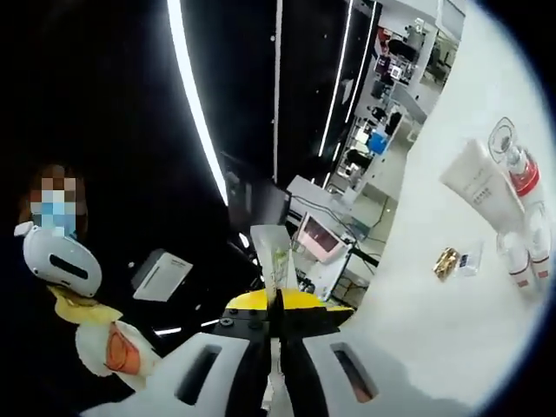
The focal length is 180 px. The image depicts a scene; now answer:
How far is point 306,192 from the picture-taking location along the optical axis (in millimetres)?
4650

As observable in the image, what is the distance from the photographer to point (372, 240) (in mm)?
3202

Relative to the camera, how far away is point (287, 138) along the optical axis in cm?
382.2

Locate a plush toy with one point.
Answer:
[100, 339]

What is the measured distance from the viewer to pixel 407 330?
0.23 meters

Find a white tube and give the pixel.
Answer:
(478, 184)

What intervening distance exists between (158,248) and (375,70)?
6.16 m

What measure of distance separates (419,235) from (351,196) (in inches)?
136.93

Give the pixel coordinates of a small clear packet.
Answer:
(470, 258)

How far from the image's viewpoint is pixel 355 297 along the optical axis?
87.90 inches

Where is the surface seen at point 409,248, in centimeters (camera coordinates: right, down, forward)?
(40.3, 11.7, 43.8)

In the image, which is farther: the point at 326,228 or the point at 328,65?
the point at 328,65

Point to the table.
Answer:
(434, 347)

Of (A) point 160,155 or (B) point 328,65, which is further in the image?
(B) point 328,65

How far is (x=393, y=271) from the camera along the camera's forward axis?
1.526ft

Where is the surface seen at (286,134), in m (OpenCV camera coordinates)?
(0.226, -1.607, 3.712)

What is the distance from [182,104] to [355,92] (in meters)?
5.16

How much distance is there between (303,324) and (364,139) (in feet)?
19.65

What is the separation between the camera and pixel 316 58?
2816 millimetres

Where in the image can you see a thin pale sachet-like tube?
[272,252]

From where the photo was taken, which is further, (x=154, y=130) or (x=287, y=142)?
(x=287, y=142)

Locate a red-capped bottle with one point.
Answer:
(521, 174)

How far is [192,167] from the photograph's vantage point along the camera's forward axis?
2.29 meters
